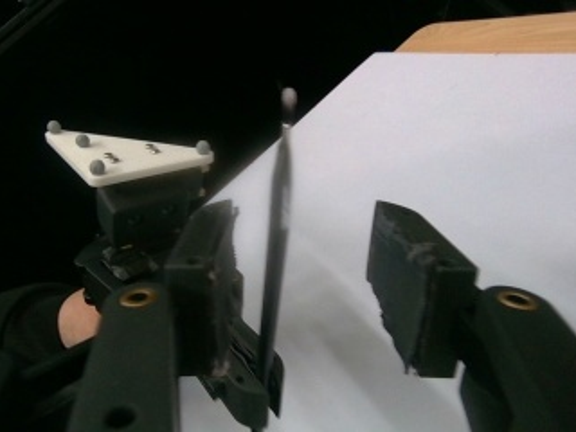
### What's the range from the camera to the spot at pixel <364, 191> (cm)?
About 39.0 cm.

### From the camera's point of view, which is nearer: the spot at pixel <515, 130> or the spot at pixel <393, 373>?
The nearer one is the spot at pixel <393, 373>.

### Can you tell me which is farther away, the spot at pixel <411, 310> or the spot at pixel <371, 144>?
It's the spot at pixel <371, 144>.

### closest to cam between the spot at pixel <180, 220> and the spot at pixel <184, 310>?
Should be the spot at pixel <184, 310>.

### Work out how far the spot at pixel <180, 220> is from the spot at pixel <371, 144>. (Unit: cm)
They're about 28.0 cm apart.

